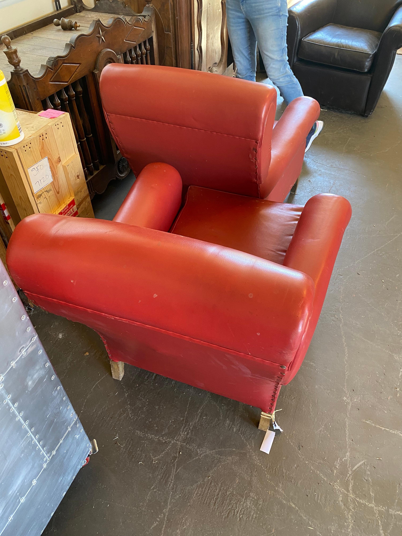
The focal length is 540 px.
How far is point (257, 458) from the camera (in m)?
1.891
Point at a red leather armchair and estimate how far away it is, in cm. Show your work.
Location: (189, 281)
Endpoints: (7, 260), (323, 295)
Size in pixels = √((323 - 7)² + (295 - 260)²) = 318 px
Real size ≈ 85.2 cm
Depth = focal length × real size / size in pixels = 540 × 85.2 / 318 = 144.7 cm
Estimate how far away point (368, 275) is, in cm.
249.4
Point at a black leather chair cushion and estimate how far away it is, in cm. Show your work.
Location: (341, 47)
Endpoints: (300, 46), (378, 47)
Size in pixels = √((378 - 300)² + (47 - 46)²) = 78 px
Real size ≈ 50.0 cm
Depth = focal length × real size / size in pixels = 540 × 50.0 / 78 = 346.2 cm
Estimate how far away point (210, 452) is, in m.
1.906
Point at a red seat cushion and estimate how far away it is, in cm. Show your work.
Location: (238, 222)
Endpoints: (181, 211), (292, 233)
Size in pixels = √((292 - 181)² + (233 - 211)²) = 113 px
Real size ≈ 43.5 cm
Depth = focal length × real size / size in pixels = 540 × 43.5 / 113 = 207.9 cm
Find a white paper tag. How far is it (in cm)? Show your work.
Location: (40, 175)
Endpoints: (36, 193), (45, 156)
Size in pixels = √((45 - 36)² + (193 - 156)²) = 38 px
Real size ≈ 14.7 cm
Depth = focal length × real size / size in pixels = 540 × 14.7 / 38 = 208.9 cm
